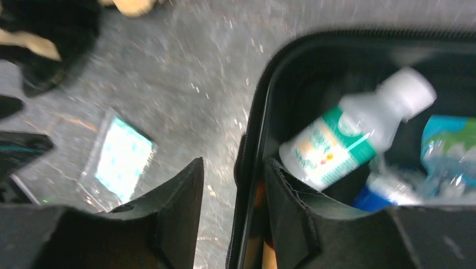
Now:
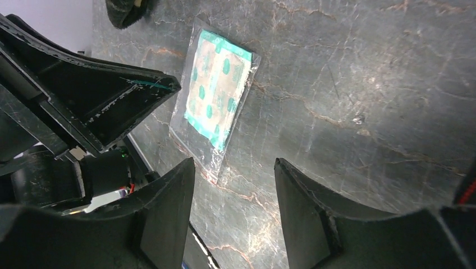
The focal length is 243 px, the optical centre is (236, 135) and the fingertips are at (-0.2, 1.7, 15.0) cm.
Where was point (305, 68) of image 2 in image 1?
[184, 156]
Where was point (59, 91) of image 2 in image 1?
out of view
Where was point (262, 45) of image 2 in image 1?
[158, 137]
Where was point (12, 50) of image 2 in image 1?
out of view
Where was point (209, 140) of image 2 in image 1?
[118, 196]
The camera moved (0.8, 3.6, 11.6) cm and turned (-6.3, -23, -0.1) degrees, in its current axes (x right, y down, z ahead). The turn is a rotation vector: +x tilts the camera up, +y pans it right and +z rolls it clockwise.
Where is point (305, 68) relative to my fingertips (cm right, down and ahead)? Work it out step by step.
In image 1: (184, 156)
Lens distortion: small
Without the rotation = (184, 156) rotated by (6.3, 23, 0.1) degrees = (283, 129)
Disparity in y = 129 - 68 = 61 px
Pixels from centre = 129 - 135 = -6 px
Depth = (focal length * move down - pixels from centre * move ahead) / disparity = (243 * 3.6 - (-6) * 11.6) / 61 = (874.8 - (-69.6)) / 61 = 944.4 / 61 = 15.5 cm
Right of the camera = (x - centre x) * depth / focal length = (305 - 236) * 15.5 / 243 = 4.4 cm
Down from the camera = (y - centre y) * depth / focal length = (68 - 135) * 15.5 / 243 = -4.3 cm
Offset = (right, down, depth) - fingertips = (4.4, -4.3, 15.5) - (-0.2, 1.7, 15.0) = (4.6, -6.0, 0.5) cm
If I closed now, would that point be between the fingertips? no
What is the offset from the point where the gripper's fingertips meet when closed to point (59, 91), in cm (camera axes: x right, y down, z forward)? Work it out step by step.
In image 1: out of view, so can't triangulate
Depth ≈ 15.5 cm
Right of the camera = (x - centre x) * depth / focal length = (59 - 236) * 15.5 / 243 = -11.3 cm
Down from the camera = (y - centre y) * depth / focal length = (91 - 135) * 15.5 / 243 = -2.8 cm
Offset = (right, down, depth) - fingertips = (-11.3, -2.8, 15.5) - (-0.2, 1.7, 15.0) = (-11.1, -4.5, 0.5) cm
If I closed now, would that point be between the fingertips? no
